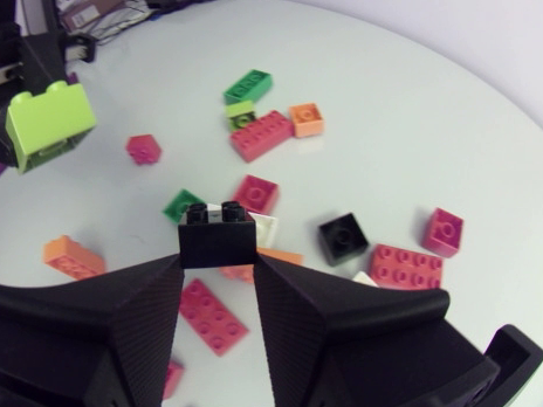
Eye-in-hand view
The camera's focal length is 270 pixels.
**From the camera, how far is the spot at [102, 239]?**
Around 24.6 cm.

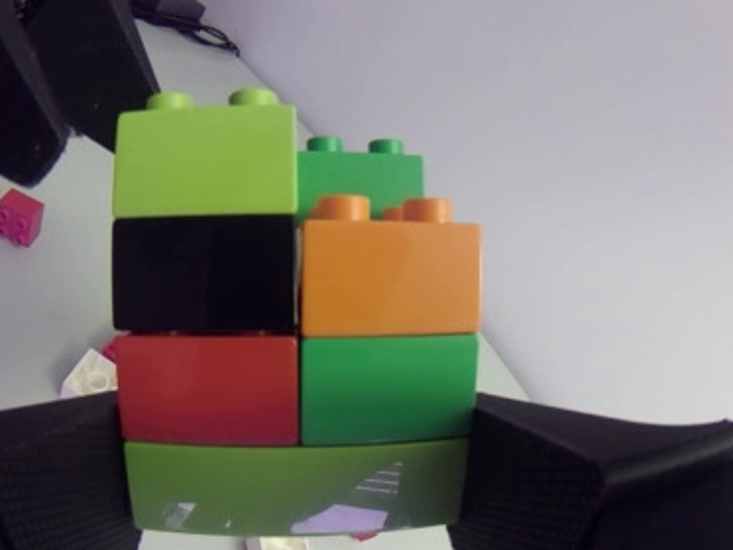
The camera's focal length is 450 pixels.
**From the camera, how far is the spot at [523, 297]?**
Around 58.3 cm.

